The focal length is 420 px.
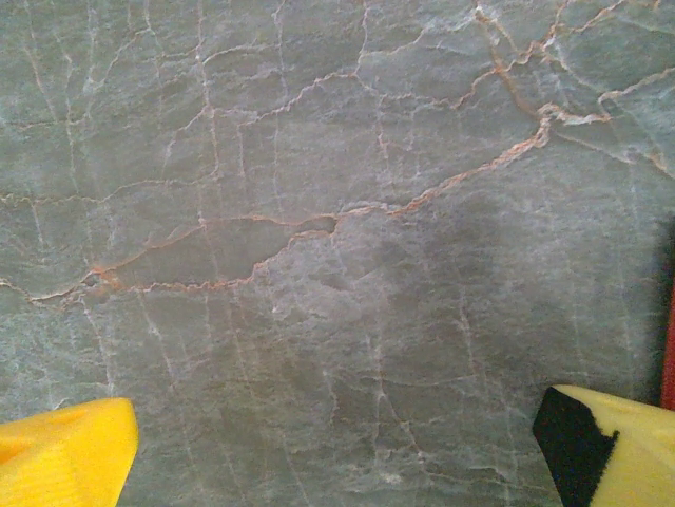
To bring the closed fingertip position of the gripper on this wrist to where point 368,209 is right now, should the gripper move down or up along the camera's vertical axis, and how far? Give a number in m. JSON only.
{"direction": "up", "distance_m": 0.046}

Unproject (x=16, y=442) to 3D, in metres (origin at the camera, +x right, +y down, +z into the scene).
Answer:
(-0.054, 0.032, 0.071)

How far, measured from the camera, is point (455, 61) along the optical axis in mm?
98

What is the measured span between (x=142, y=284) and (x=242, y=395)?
4.2 cm

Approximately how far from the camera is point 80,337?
0.400ft

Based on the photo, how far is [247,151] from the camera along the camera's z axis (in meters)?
0.11

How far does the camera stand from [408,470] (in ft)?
0.33

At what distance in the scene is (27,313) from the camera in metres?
0.13

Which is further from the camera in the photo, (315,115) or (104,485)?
(315,115)

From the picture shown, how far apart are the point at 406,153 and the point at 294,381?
0.210ft

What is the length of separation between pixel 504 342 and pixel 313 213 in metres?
0.06

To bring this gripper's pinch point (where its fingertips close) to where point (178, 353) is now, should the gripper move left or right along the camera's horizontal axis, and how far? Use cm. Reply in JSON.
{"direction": "left", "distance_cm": 4.4}

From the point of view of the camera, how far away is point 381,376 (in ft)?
0.34

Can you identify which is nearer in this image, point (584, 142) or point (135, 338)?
point (584, 142)

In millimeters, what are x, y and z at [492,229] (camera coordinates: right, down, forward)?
(37, -6, 96)

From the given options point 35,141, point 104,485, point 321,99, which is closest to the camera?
point 104,485

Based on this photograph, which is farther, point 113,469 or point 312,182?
point 312,182

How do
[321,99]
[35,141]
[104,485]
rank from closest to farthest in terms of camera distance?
[104,485], [321,99], [35,141]

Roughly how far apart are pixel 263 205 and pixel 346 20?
0.05 meters

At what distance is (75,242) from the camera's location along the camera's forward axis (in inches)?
4.81

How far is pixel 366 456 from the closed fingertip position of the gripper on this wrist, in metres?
0.02

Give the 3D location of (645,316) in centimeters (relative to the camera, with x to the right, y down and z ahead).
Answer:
(6.8, 1.3, 8.9)

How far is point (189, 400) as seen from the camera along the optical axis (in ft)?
0.37

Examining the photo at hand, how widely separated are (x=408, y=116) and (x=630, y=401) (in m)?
0.08

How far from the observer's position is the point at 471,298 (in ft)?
0.32

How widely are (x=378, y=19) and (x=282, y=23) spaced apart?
0.03 m

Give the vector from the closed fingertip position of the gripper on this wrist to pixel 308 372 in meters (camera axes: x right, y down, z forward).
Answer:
(-0.007, -0.005, 0.013)
